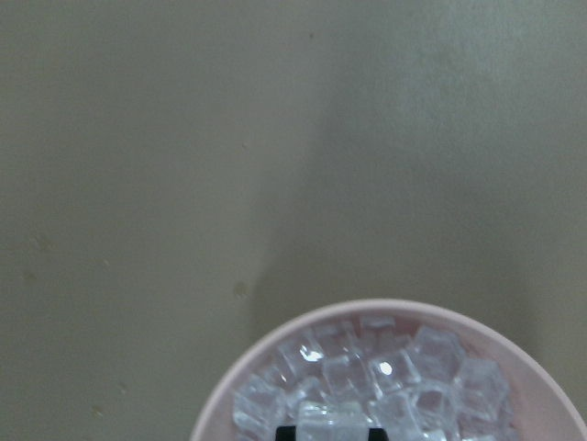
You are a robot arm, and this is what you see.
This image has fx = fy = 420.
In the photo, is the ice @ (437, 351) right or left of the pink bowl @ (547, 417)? left
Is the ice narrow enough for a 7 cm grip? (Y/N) Y
